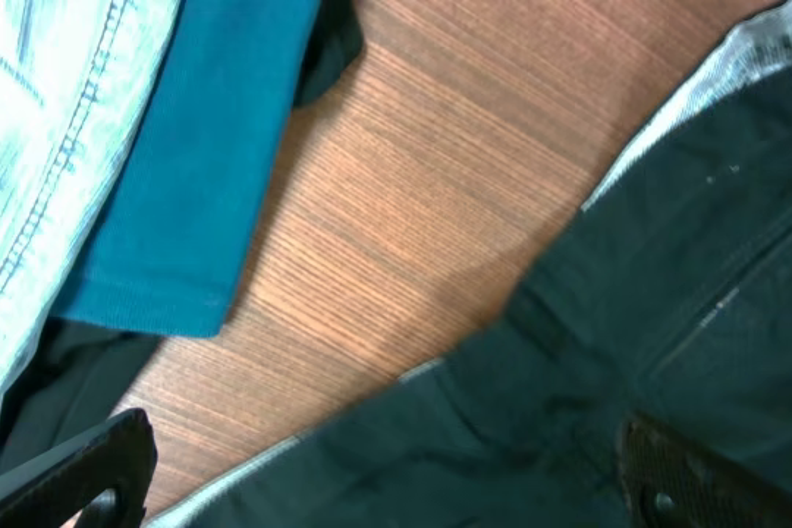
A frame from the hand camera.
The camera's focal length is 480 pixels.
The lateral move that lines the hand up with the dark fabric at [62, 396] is 14.3 cm to the left.
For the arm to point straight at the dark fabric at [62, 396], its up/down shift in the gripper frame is 7.1 cm down.
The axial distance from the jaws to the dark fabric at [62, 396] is 9.0 cm.
